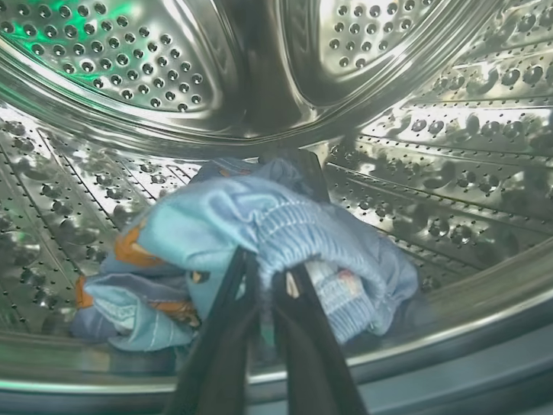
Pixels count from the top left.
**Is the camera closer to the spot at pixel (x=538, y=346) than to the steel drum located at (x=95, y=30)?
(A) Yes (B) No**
A

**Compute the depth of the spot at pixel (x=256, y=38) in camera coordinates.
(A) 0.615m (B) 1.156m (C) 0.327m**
C

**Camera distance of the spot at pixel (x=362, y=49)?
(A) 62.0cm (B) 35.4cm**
B

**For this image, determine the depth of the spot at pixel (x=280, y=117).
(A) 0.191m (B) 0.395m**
B

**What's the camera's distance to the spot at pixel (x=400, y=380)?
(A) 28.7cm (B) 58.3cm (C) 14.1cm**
C

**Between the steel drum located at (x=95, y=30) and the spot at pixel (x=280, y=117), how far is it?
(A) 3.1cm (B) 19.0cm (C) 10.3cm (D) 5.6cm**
B

